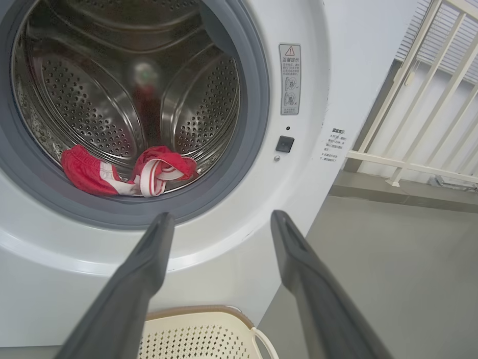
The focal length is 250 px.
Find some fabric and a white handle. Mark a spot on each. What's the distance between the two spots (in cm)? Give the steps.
Fabric: pixel (163, 166), depth ≈ 40.9 cm
White handle: pixel (256, 331), depth ≈ 43.2 cm
Offset in the image plane ≈ 32.7 cm
Depth offset = 43.2 − 40.9 = 2.3 cm
Distance = √(offset in the image plane² + depth offset²) = √(32.7² + 2.3²) = 32.8 cm
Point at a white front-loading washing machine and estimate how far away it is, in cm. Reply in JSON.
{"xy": [131, 96], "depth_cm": 54.0}
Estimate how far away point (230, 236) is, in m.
0.401
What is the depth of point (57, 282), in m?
0.364
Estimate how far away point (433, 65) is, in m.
1.092
